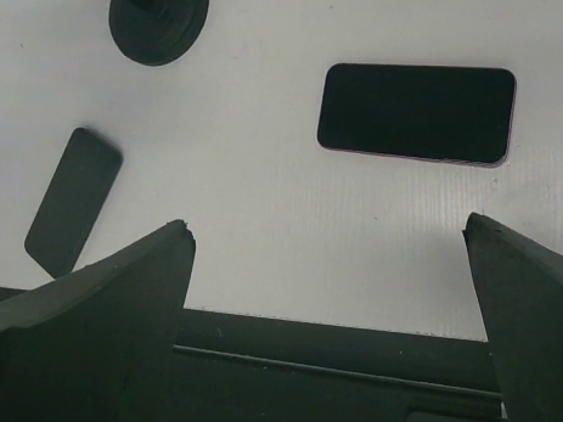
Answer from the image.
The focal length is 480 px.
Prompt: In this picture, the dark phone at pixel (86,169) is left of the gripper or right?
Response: Going by the photo, left.

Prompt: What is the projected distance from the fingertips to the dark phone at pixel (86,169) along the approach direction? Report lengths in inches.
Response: Still 8.6 in.

